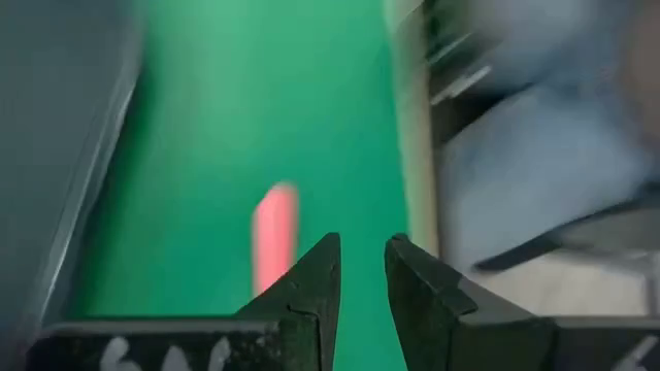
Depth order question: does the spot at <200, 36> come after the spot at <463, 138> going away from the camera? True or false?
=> false
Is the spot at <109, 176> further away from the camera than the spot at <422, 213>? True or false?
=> false
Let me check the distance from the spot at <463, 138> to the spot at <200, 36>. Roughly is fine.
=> approx. 22 centimetres
